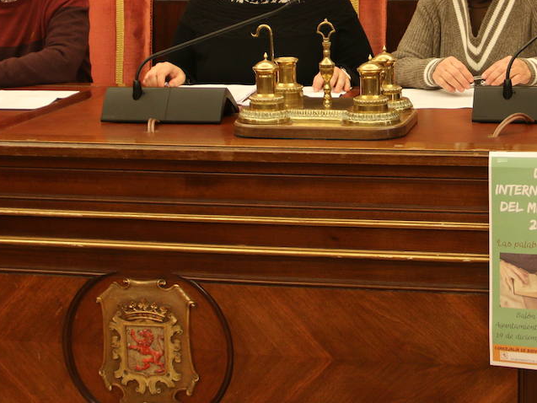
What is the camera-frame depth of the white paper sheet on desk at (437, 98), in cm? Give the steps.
Opposite edges: (402, 94), (473, 94)
Actual size across the line of sight ~ 14.9 cm
Size in pixels = 473 - 402 = 71 px
Focal length ~ 940 px
Distance from the camera = focal length * actual size / size in pixels = 940 * 14.9 / 71 = 197.3 cm
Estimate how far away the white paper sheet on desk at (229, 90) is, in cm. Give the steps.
Opposite edges: (181, 86), (255, 86)
Actual size across the line of sight ~ 16.4 cm
Size in pixels = 255 - 181 = 74 px
Distance from the camera = focal length * actual size / size in pixels = 940 * 16.4 / 74 = 208.3 cm
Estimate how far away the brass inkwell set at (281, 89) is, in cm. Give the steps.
Opposite edges: (238, 111), (417, 114)
Actual size across the line of sight ~ 30.4 cm
Size in pixels = sqrt((417 - 238)**2 + (114 - 111)**2) = 179 px
Distance from the camera = focal length * actual size / size in pixels = 940 * 30.4 / 179 = 159.6 cm
